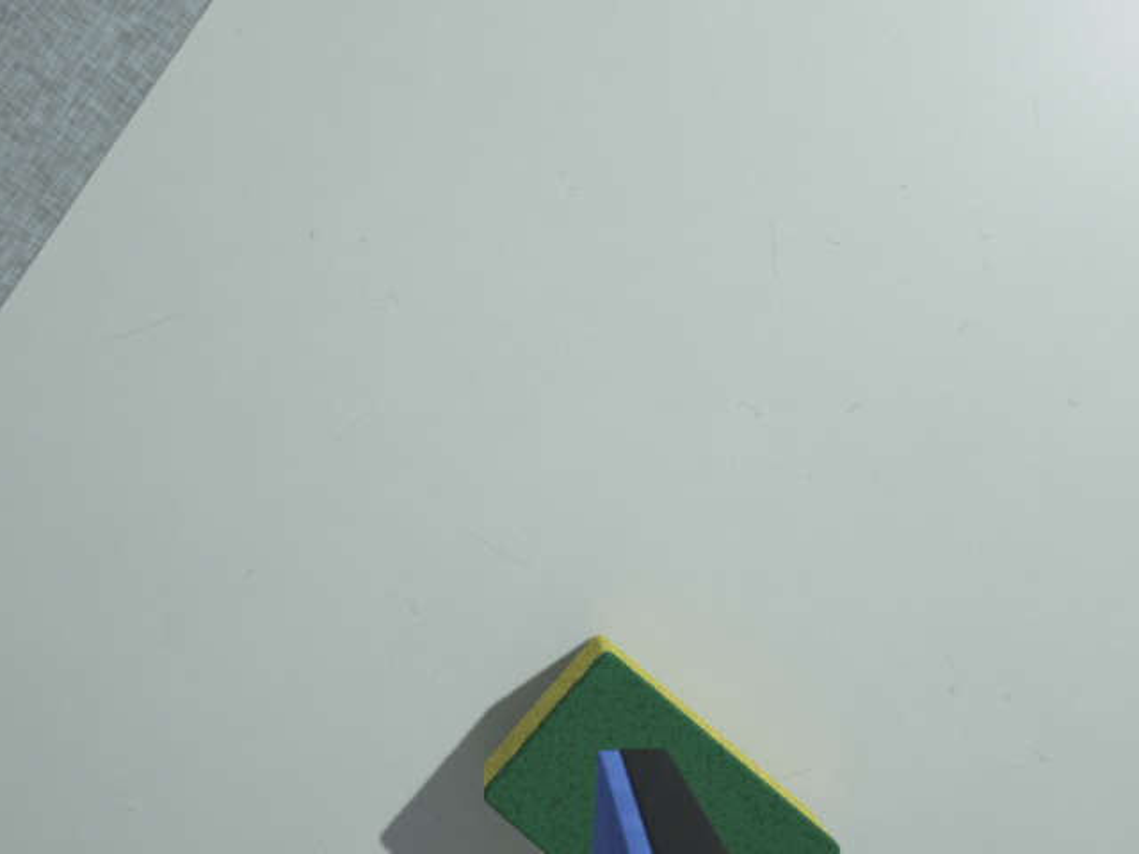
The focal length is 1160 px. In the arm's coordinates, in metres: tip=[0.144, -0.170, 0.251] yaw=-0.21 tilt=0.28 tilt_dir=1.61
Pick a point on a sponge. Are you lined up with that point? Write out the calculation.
Sponge: at (616, 716)
Spot straight below the gripper: (424, 520)
Offset right in the picture: about 0.068 m
Offset up in the picture: about -0.064 m
Picture right, in the arm's axes = (cos(yaw), sin(yaw)) = (cos(-0.21), sin(-0.21)) = (0.978, -0.208)
Picture up, in the arm's axes = (-sin(yaw), cos(yaw)) = (0.208, 0.978)
Move = offset right * picture right + offset up * picture up = 0.068 * (0.978, -0.208) + (-0.064) * (0.208, 0.978) = (0.053, -0.077) m
Target = tip + move = (0.144, -0.170) + (0.053, -0.077) = (0.197, -0.247) m
Length of the move = sqrt(0.053^2 + (-0.077)^2) = 0.093 m
Lined up (within 0.02 m)? 0.093 >= 0.02, so no
